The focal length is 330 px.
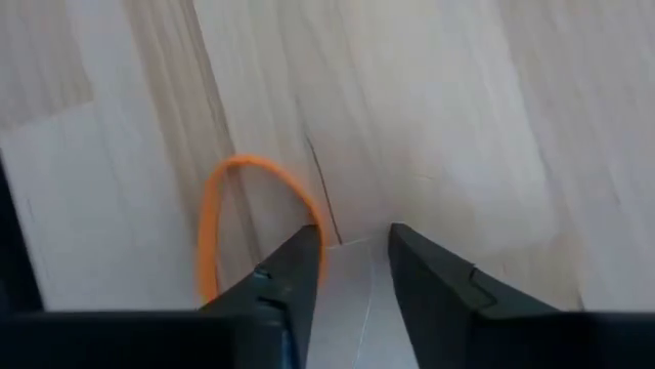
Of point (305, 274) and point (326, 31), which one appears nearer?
point (305, 274)

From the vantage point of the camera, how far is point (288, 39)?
10.4cm

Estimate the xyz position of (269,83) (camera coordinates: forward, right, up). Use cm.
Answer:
(10.6, -1.8, 3.2)

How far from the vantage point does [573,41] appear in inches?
3.67

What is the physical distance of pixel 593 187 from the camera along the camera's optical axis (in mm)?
95

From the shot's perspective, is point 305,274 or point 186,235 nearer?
point 305,274

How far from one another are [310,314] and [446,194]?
0.173 ft

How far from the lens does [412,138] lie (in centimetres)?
10.1

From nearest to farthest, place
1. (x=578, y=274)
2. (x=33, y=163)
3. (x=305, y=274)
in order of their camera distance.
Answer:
(x=305, y=274), (x=578, y=274), (x=33, y=163)

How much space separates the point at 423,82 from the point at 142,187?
0.10 m

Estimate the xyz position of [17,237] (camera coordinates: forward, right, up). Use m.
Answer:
(0.121, -0.114, -0.019)

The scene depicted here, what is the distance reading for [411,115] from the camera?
3.97 inches

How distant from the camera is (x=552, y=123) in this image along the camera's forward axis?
0.10 m

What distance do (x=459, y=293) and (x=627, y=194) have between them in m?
0.07

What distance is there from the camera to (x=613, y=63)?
0.303 feet

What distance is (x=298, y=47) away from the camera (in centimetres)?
10.4

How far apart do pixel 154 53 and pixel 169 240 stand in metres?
0.06

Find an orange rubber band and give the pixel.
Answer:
[237,221]
